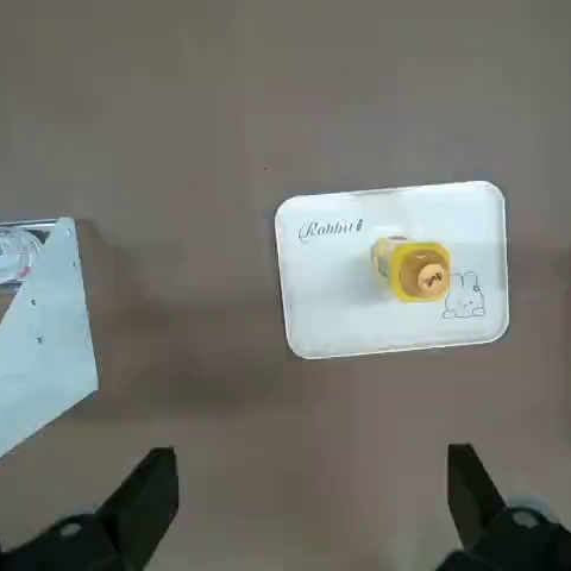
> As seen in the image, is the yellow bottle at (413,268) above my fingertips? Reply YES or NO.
YES
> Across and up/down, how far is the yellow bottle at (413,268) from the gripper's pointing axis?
0.075 meters to the right, 0.040 meters up
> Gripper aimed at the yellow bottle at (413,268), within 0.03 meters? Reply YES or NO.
NO
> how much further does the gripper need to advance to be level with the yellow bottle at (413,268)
0.286 meters
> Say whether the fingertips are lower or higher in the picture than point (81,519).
higher
